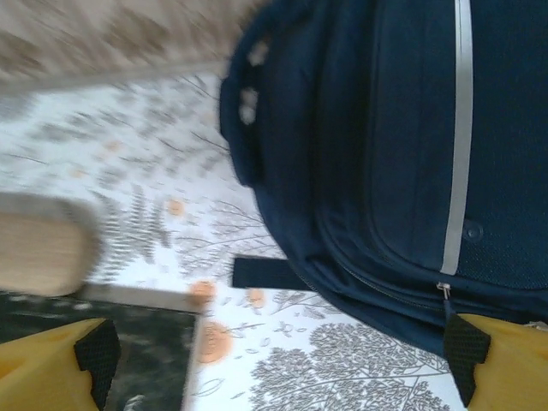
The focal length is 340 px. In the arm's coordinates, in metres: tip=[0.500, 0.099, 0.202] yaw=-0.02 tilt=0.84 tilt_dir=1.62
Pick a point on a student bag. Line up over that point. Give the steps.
Student bag: pixel (385, 154)
Spot straight below the gripper: (296, 340)
Error right in the image ~ 0.063 m
Error up in the image ~ 0.108 m
Image right, in the arm's axes = (cos(yaw), sin(yaw)) = (cos(-0.02), sin(-0.02)) = (1.000, -0.020)
Image up, in the arm's axes = (-sin(yaw), cos(yaw)) = (0.020, 1.000)
Move = error right * image right + error up * image up = 0.063 * (1.000, -0.020) + 0.108 * (0.020, 1.000) = (0.065, 0.107) m
New position = tip + move = (0.500, 0.099) + (0.065, 0.107) = (0.565, 0.206) m
Length of the move = sqrt(0.065**2 + 0.107**2) = 0.125 m
Lined up before the move (within 0.02 m)? 0.125 >= 0.02, so no
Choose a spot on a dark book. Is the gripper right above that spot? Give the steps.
Dark book: pixel (129, 360)
Spot straight below the gripper: (296, 340)
Error right in the image ~ -0.123 m
Error up in the image ~ -0.012 m
Image right, in the arm's axes = (cos(yaw), sin(yaw)) = (cos(-0.02), sin(-0.02)) = (1.000, -0.020)
Image up, in the arm's axes = (-sin(yaw), cos(yaw)) = (0.020, 1.000)
Move = error right * image right + error up * image up = -0.123 * (1.000, -0.020) + (-0.012) * (0.020, 1.000) = (-0.123, -0.010) m
New position = tip + move = (0.500, 0.099) + (-0.123, -0.010) = (0.377, 0.089) m
Length of the move = sqrt((-0.123)**2 + (-0.010)**2) = 0.123 m
Lined up (within 0.02 m)? 0.123 >= 0.02, so no
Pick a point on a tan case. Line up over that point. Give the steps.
Tan case: pixel (43, 252)
Spot straight below the gripper: (296, 340)
Error right in the image ~ -0.196 m
Error up in the image ~ 0.066 m
Image right, in the arm's axes = (cos(yaw), sin(yaw)) = (cos(-0.02), sin(-0.02)) = (1.000, -0.020)
Image up, in the arm's axes = (-sin(yaw), cos(yaw)) = (0.020, 1.000)
Move = error right * image right + error up * image up = -0.196 * (1.000, -0.020) + 0.066 * (0.020, 1.000) = (-0.195, 0.070) m
New position = tip + move = (0.500, 0.099) + (-0.195, 0.070) = (0.305, 0.169) m
Length of the move = sqrt((-0.195)**2 + 0.070**2) = 0.207 m
Lined up before the move (within 0.02 m)? 0.207 >= 0.02, so no
